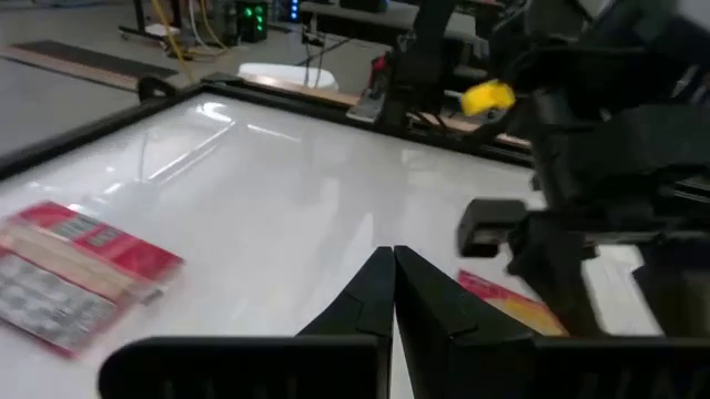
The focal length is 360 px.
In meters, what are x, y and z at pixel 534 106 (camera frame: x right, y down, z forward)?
(0.129, -0.070, 0.261)

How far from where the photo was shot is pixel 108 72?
9.746 feet

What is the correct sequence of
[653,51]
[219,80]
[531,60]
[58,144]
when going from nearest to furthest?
[653,51] → [531,60] → [58,144] → [219,80]

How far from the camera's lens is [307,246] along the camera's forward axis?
0.367 m

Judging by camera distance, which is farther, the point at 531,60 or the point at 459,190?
the point at 459,190

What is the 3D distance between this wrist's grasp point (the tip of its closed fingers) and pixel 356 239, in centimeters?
27.9

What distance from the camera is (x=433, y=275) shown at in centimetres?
8.2

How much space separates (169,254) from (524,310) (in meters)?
0.319

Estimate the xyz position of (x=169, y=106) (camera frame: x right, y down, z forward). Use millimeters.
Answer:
(-315, -161, 596)

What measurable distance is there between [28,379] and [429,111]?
0.634 meters

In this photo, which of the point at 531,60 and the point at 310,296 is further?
the point at 310,296

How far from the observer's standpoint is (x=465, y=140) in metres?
0.621

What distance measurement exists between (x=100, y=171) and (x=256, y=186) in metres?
0.182

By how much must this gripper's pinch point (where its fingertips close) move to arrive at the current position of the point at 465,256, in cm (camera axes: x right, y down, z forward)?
(6.1, 1.6, 12.9)

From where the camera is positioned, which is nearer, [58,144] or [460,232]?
[460,232]

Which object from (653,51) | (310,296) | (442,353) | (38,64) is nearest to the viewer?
(442,353)

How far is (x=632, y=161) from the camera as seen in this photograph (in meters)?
0.186

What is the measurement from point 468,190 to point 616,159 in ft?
1.071

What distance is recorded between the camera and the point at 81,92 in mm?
2642

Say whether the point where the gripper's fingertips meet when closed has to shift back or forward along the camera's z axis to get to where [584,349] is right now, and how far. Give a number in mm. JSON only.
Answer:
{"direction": "back", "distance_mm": 75}

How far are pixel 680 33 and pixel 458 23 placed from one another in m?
0.789

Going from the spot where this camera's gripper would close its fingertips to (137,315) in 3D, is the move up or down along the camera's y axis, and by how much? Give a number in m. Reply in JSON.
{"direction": "down", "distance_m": 0.066}

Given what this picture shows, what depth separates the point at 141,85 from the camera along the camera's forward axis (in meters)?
0.618

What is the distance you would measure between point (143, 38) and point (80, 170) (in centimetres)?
449.3

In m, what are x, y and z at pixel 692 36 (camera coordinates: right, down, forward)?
(0.178, -0.089, 0.189)

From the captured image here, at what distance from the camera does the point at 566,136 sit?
0.766 ft

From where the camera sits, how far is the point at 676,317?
8.12 inches
